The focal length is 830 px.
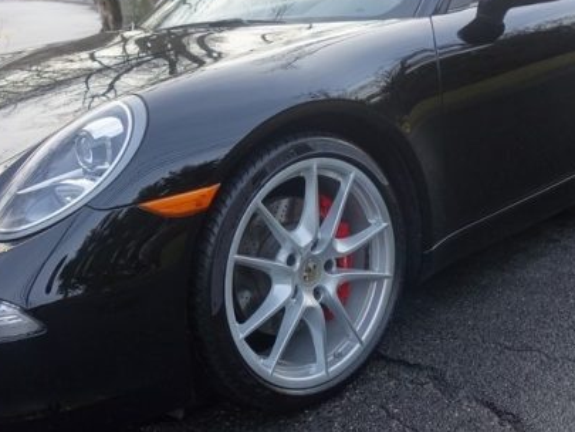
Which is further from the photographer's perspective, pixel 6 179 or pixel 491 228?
pixel 491 228

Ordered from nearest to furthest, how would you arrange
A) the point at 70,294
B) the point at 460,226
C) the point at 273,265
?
the point at 70,294 → the point at 273,265 → the point at 460,226

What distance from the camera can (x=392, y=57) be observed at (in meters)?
2.40

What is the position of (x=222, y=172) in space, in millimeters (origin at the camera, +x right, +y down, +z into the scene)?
(-157, -105, 1997)

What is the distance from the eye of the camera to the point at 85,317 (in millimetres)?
1818

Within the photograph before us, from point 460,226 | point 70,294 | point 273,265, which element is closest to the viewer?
point 70,294

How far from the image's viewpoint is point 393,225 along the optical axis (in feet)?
7.94

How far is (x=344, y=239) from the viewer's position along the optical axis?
7.65 ft

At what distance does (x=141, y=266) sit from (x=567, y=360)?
1.33 metres

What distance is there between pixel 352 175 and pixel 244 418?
721 mm

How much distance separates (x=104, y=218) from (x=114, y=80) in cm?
59

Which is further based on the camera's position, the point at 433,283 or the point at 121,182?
the point at 433,283

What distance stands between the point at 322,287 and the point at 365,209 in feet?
0.87

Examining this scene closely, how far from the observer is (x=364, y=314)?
2424 mm

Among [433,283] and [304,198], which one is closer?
[304,198]

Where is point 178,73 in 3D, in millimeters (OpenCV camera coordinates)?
(-293, -383, 2211)

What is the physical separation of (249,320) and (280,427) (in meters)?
0.31

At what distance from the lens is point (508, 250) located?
3.30 meters

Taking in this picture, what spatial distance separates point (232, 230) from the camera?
2.02 m

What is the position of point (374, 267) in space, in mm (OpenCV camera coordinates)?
(251, 149, 2428)

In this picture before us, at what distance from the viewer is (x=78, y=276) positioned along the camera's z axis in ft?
5.92

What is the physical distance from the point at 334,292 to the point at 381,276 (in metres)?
0.18

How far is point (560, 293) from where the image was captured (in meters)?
2.90
